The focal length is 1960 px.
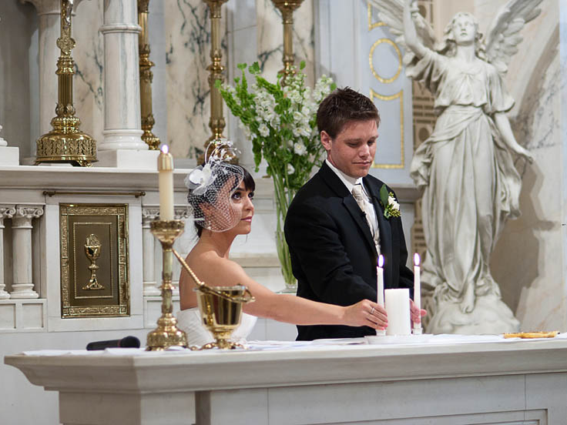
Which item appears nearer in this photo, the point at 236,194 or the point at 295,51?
the point at 236,194

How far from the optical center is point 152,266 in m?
10.8

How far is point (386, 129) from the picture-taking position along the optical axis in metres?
13.5

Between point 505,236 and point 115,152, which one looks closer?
point 115,152

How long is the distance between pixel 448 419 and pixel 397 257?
157 cm

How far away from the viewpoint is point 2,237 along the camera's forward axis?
10211 mm

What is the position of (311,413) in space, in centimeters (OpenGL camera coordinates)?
(7, -51, -494)

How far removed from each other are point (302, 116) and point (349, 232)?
484 cm

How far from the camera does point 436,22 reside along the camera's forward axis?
14.4 m

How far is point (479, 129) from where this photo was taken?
38.9 ft

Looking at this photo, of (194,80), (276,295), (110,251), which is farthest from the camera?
(194,80)

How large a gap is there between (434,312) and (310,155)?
1408mm

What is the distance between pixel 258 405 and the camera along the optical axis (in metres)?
4.83

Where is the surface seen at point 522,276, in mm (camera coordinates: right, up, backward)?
(1584, -421, -12991)

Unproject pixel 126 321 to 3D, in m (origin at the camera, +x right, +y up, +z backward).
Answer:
(-0.84, -0.58, -10.51)

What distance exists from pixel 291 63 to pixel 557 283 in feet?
7.21

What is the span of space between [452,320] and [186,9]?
2.88 meters

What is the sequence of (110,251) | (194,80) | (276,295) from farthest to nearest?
(194,80) → (110,251) → (276,295)

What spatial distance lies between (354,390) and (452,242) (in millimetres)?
6959

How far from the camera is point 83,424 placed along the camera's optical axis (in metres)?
4.89

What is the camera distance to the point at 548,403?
18.4ft

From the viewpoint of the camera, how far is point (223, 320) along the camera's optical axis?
196 inches

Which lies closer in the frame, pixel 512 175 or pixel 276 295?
pixel 276 295
